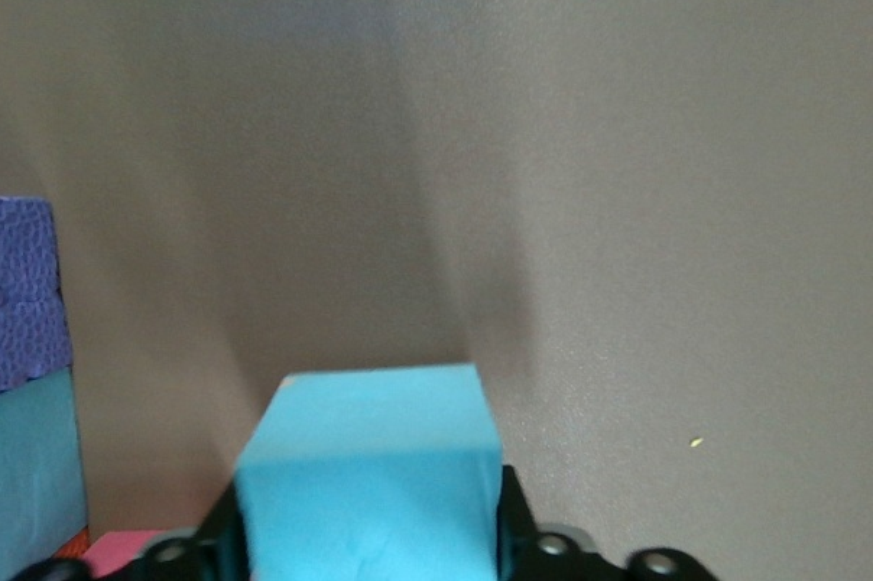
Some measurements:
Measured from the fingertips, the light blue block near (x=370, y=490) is 0.031 metres away.
